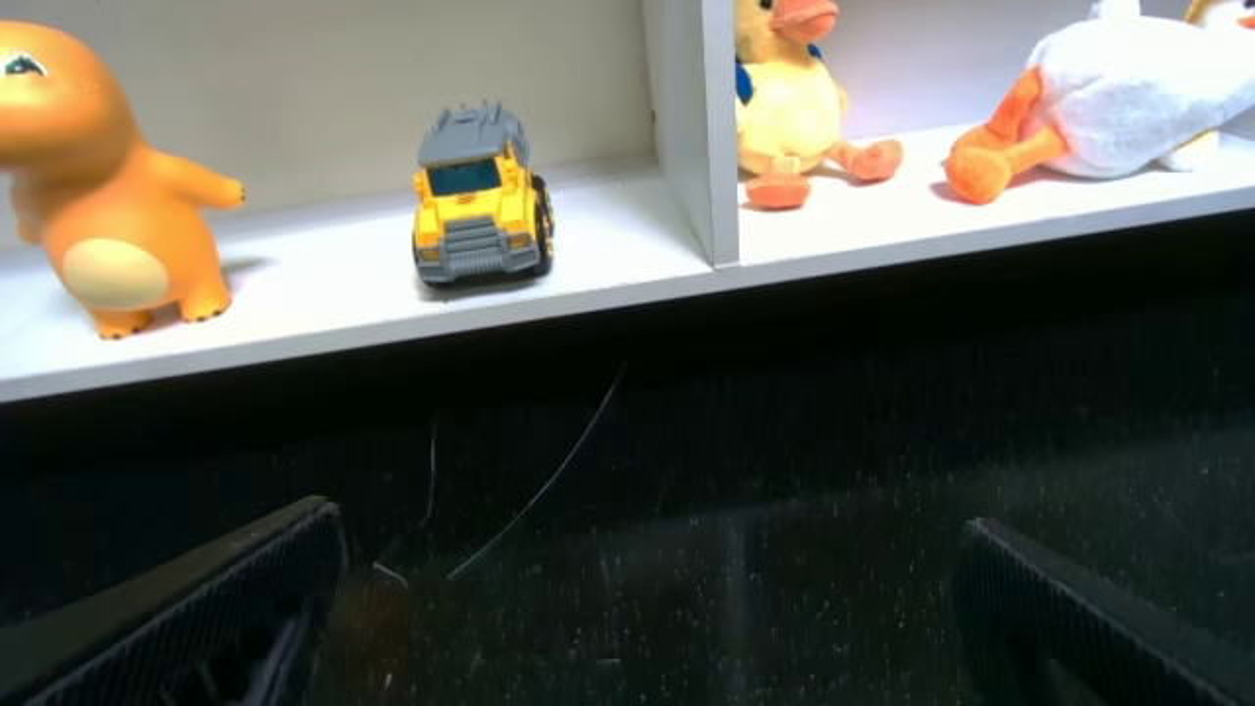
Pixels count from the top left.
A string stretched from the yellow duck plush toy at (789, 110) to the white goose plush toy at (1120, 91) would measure 6.1 inches.
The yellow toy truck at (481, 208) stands 2.7 inches high.
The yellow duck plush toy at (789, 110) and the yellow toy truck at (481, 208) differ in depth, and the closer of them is the yellow toy truck.
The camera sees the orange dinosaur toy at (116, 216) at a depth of 11.3 inches.
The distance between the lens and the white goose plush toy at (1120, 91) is 11.8 inches.
